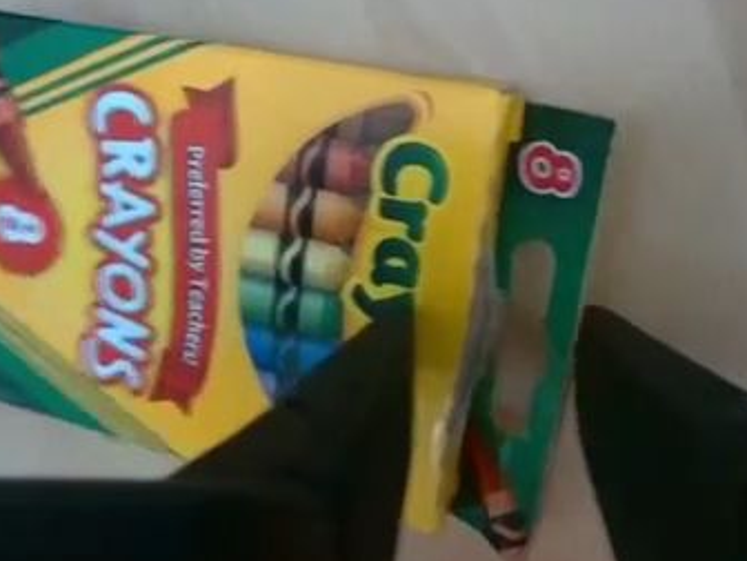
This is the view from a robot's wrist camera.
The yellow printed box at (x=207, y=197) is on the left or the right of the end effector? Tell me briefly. Should be left.
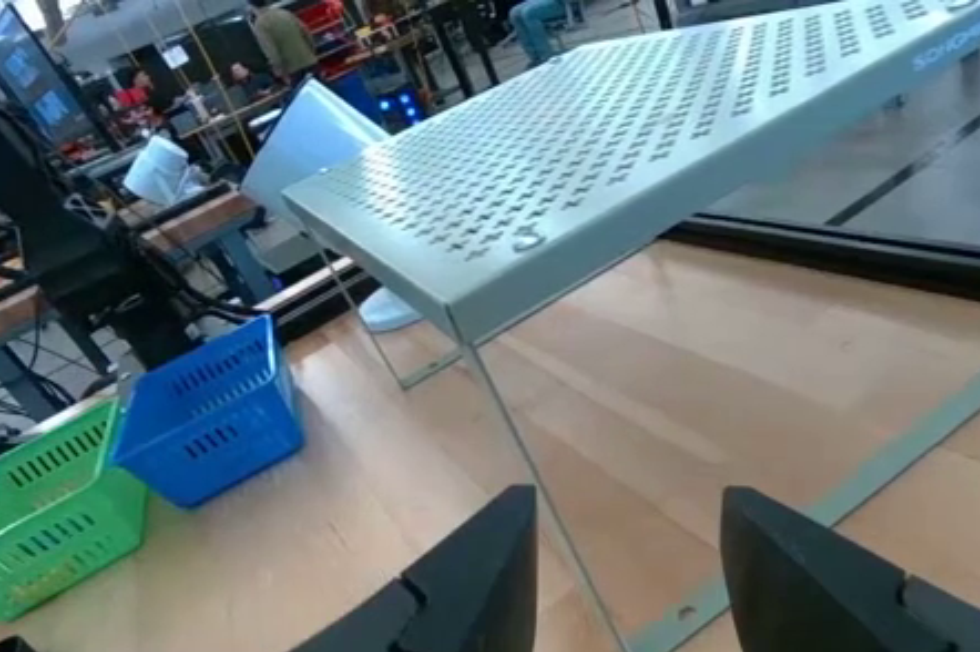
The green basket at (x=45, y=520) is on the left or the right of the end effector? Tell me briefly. Should be left.
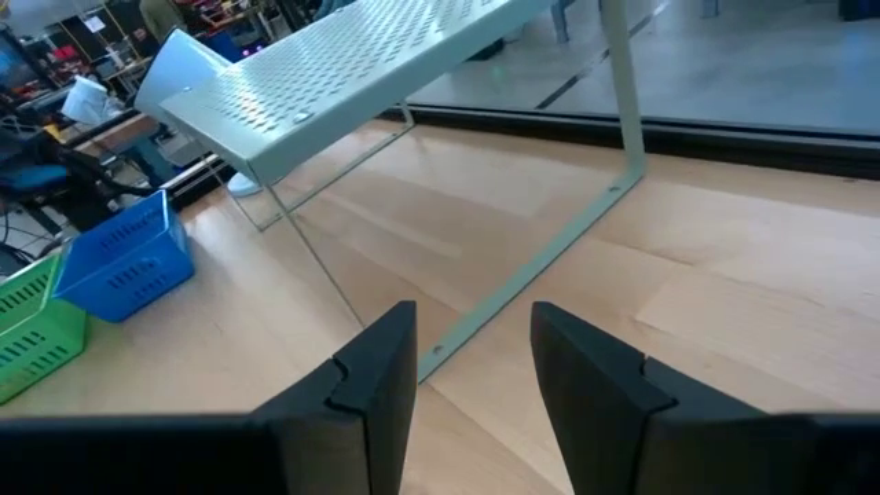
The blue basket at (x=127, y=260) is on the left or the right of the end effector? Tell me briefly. Should be left.
